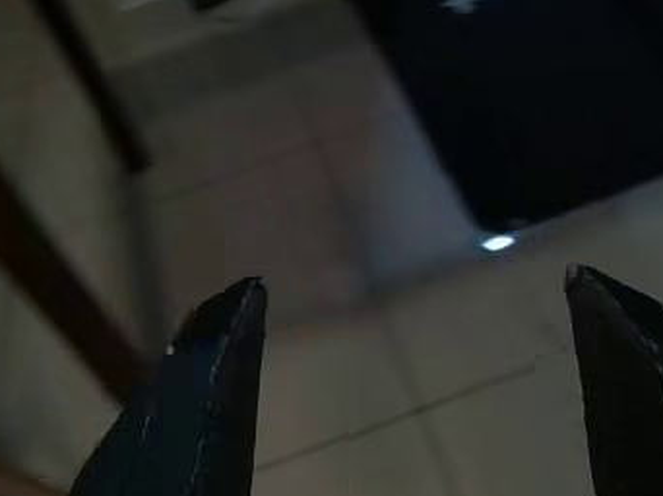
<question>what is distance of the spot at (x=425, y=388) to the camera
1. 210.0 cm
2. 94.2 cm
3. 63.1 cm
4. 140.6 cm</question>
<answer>2</answer>
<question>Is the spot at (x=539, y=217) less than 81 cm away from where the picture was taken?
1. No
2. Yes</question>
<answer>1</answer>
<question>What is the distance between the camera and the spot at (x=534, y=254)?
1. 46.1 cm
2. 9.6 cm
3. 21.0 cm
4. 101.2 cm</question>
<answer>4</answer>
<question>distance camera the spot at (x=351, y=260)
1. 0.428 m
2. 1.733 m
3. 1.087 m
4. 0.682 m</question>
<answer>3</answer>
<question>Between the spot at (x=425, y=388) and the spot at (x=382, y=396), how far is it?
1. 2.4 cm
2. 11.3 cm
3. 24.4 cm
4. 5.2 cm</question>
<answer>4</answer>
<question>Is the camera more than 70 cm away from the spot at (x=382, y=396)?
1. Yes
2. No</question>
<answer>1</answer>
